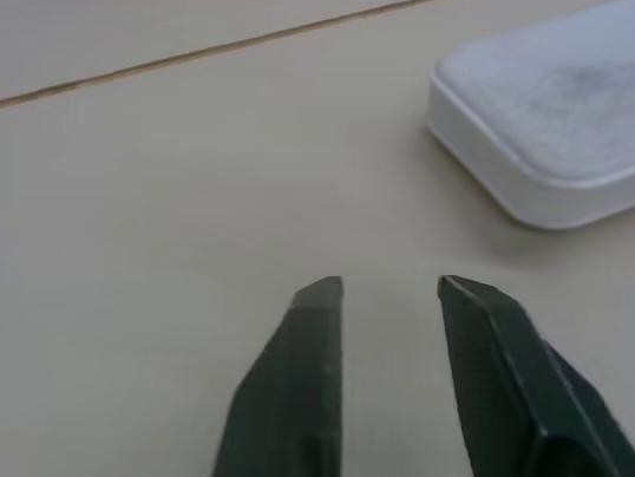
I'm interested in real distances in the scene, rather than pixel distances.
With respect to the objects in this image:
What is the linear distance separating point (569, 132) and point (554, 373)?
0.329 ft

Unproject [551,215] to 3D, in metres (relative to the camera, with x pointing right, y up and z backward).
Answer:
(0.070, 0.007, -0.136)

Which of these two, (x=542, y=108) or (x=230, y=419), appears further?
(x=542, y=108)

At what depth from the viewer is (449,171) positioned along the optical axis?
0.571 ft

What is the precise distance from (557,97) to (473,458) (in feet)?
0.398

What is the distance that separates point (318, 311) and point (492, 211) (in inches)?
4.19

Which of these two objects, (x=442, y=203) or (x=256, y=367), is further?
(x=442, y=203)

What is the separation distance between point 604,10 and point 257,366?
0.625 feet

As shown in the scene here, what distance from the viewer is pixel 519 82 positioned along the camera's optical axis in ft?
0.504

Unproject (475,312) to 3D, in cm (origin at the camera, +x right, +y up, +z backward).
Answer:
(2.6, -1.2, -7.5)

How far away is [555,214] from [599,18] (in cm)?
9.1

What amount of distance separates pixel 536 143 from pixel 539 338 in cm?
8.7

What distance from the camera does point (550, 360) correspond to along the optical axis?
63mm

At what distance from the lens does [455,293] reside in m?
0.085

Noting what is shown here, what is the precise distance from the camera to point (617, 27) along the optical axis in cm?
16.6

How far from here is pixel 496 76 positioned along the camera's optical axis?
157 mm

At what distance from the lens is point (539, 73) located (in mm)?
155

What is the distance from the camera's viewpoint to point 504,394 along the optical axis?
0.061m

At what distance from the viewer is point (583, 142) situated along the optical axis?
133mm

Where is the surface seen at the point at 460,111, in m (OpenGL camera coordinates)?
(0.049, 0.043, -0.157)
